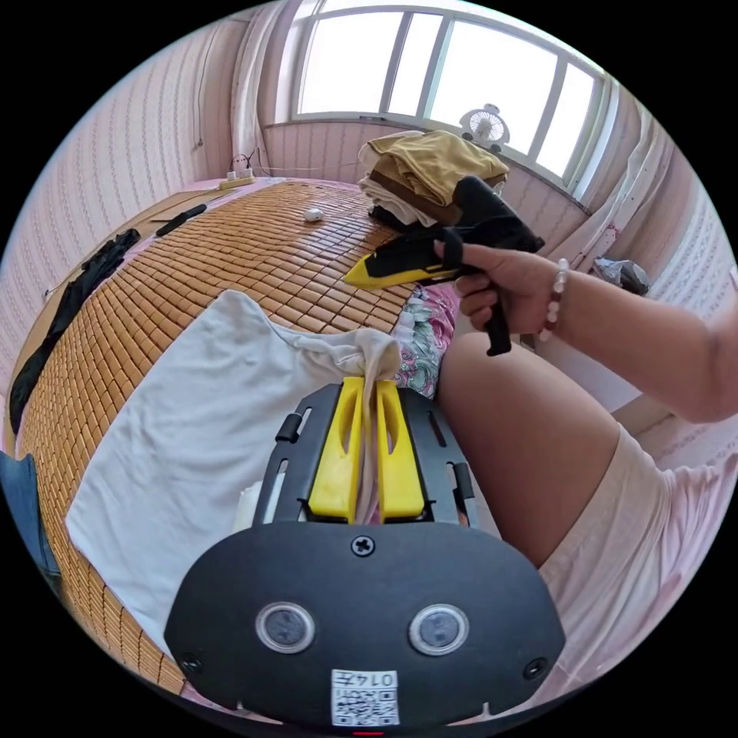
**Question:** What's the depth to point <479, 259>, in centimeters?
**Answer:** approximately 14.4 cm

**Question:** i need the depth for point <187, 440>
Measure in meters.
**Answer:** approximately 0.196 m

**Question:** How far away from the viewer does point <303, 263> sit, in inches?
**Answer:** approximately 16.4 in

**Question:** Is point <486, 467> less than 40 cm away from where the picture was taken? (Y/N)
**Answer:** Y

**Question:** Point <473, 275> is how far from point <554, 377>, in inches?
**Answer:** approximately 7.3 in

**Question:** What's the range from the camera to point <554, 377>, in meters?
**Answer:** approximately 0.223 m

